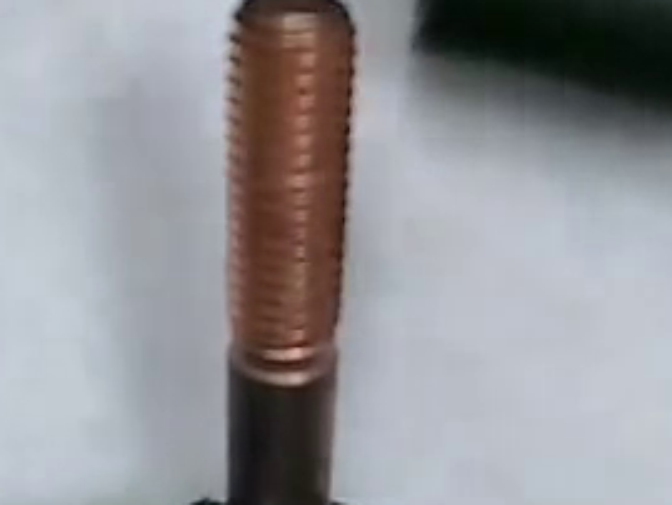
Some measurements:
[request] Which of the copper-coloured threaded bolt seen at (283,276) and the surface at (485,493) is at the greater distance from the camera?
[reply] It would be the surface at (485,493).
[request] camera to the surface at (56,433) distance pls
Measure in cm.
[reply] Somewhere near 13cm.
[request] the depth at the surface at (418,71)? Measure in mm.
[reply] 113mm, roughly.
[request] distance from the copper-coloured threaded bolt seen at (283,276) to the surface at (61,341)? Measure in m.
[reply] roughly 0.04m
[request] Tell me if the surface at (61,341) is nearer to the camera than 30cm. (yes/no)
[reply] yes
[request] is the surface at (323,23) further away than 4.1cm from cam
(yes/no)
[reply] yes
